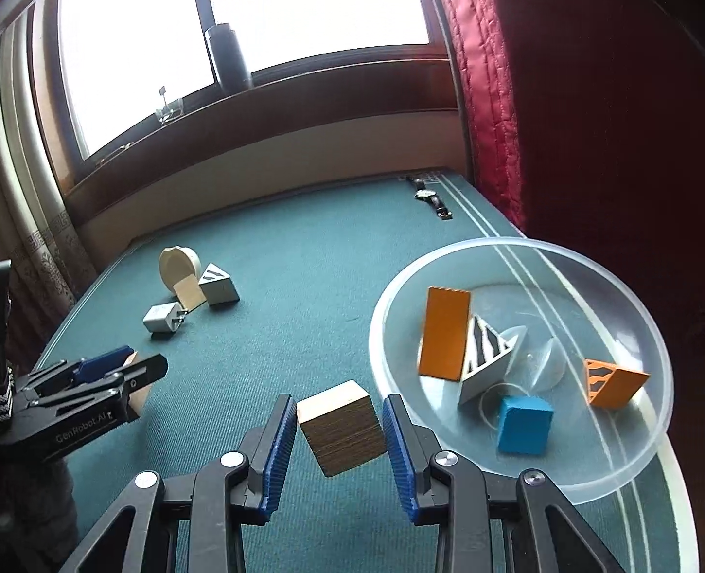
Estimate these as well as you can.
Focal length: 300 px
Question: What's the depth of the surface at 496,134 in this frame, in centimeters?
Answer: I'd say 35.5 centimeters.

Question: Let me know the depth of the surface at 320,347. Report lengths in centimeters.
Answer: 23.2 centimeters, roughly.

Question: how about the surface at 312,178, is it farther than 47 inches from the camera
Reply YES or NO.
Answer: NO

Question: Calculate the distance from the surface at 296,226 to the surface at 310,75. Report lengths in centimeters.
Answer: Close to 32.1 centimeters.

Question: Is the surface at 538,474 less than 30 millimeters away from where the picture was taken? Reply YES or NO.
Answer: NO

